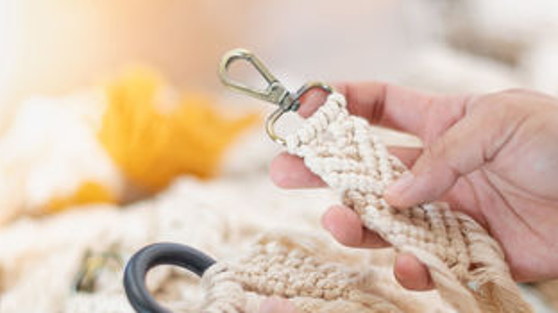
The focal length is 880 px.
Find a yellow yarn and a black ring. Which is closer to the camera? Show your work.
Yellow yarn: at (163, 131), depth ≈ 59.4 cm
Black ring: at (151, 303), depth ≈ 33.8 cm
Compare the depths: 33.8 < 59.4
Closer to the camera: black ring
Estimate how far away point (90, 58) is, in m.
0.72
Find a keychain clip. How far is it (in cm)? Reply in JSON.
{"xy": [267, 92], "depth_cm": 40.4}
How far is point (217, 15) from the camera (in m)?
0.80
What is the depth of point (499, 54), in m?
0.76
